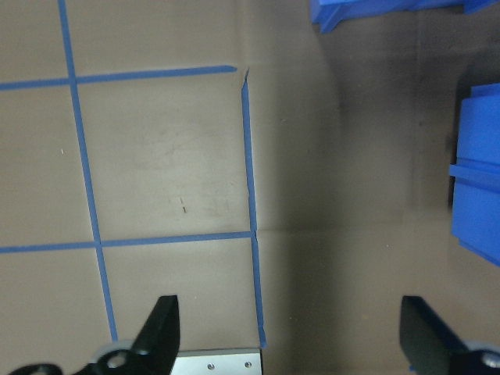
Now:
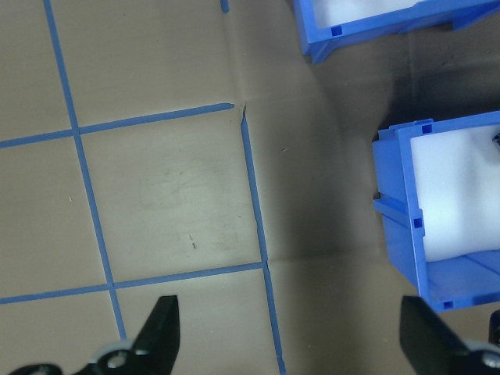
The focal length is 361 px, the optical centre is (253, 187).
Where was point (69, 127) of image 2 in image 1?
[66, 76]
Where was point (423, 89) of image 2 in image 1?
[427, 70]
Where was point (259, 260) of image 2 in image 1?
[248, 229]
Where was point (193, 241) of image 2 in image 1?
[183, 205]
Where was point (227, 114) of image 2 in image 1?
[229, 77]
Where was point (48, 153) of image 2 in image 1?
[41, 102]
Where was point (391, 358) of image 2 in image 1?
[369, 336]
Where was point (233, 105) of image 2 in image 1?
[235, 69]
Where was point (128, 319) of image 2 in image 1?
[113, 278]
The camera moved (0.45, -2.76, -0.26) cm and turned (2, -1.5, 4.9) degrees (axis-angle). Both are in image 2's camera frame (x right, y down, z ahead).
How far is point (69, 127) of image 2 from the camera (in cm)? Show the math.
Same point in image 1: (66, 76)
Lens distortion: small
Without the rotation = (66, 76) rotated by (-2, 1.5, -4.9) degrees = (71, 107)
Disparity in y = 107 - 127 = -20 px
Pixels from centre = 107 - 187 = -80 px
Depth = (focal length · move down - pixels from centre · move ahead) / disparity = (361 · (-2.76) - (-80) · (-0.26)) / (-20) = (-996.36 - 20.8) / (-20) = -1017.16 / (-20) = 50.9 cm
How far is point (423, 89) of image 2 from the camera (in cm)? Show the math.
Same point in image 1: (427, 70)
Lens distortion: small
Without the rotation = (427, 70) rotated by (-2, 1.5, -4.9) degrees = (427, 68)
Disparity in y = 68 - 89 = -21 px
Pixels from centre = 68 - 187 = -119 px
Depth = (focal length · move down - pixels from centre · move ahead) / disparity = (361 · (-2.76) - (-119) · (-0.26)) / (-21) = (-996.36 - 30.94) / (-21) = -1027.3 / (-21) = 48.9 cm
